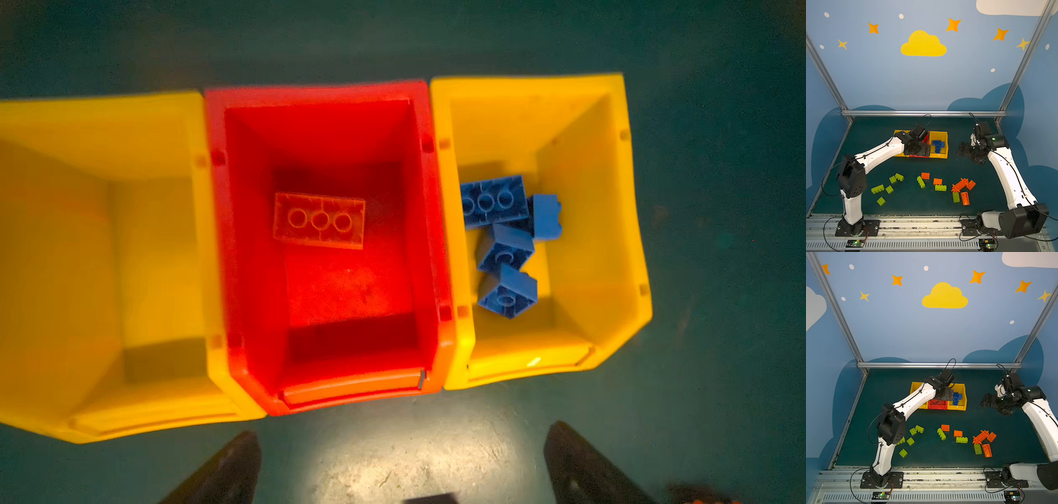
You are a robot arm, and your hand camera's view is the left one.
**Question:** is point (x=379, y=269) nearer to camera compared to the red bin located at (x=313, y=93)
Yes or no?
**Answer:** no

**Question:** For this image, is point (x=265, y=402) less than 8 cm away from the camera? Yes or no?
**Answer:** no

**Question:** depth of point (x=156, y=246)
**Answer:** 21.2 cm

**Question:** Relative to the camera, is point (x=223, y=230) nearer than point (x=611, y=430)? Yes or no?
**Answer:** yes

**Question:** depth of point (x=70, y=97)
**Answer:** 21.1 cm

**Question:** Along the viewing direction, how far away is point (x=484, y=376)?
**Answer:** 18.8 cm

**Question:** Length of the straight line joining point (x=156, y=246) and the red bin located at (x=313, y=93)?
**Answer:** 16.7 cm

